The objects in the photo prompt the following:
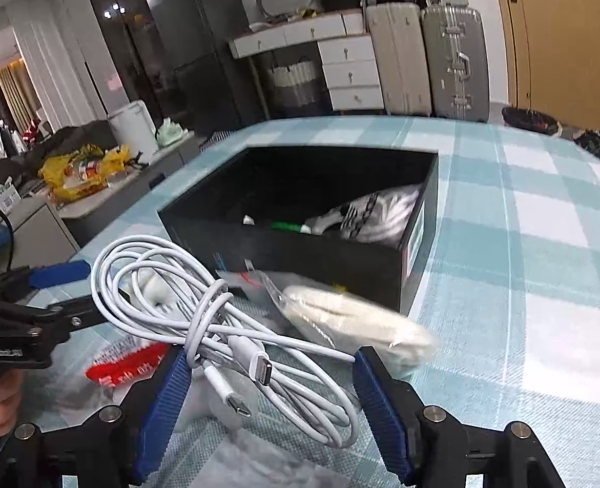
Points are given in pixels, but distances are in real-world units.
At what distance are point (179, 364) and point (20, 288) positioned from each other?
199mm

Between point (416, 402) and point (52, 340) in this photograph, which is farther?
point (52, 340)

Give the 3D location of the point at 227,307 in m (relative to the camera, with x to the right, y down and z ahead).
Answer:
(-0.028, 0.024, 0.116)

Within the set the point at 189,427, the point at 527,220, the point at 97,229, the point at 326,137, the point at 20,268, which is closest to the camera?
the point at 189,427

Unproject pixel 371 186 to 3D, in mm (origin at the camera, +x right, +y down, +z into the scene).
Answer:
(58, -47, 250)

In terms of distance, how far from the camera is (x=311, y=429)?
3.98 inches

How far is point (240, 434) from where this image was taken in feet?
0.485

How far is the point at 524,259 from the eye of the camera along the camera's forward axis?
206mm

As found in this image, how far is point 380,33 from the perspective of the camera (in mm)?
1472

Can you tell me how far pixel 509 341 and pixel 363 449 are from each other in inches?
4.37

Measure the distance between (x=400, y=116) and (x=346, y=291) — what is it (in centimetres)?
190.5

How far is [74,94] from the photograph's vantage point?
2.528 metres

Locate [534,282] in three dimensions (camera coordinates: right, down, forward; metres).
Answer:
(0.177, 0.023, 0.186)

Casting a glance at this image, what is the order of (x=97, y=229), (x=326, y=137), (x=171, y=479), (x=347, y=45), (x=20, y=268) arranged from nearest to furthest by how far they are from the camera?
(x=171, y=479)
(x=20, y=268)
(x=326, y=137)
(x=97, y=229)
(x=347, y=45)

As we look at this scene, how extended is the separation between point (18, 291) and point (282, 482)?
237 millimetres

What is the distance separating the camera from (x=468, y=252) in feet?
0.743

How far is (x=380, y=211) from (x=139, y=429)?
0.176 meters

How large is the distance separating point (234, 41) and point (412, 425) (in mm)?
2368

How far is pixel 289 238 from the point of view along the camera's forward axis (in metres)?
0.164

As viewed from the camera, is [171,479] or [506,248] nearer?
[171,479]

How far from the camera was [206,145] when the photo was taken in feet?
7.614

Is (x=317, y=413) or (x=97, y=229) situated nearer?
(x=317, y=413)

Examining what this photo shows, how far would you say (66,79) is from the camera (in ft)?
7.840
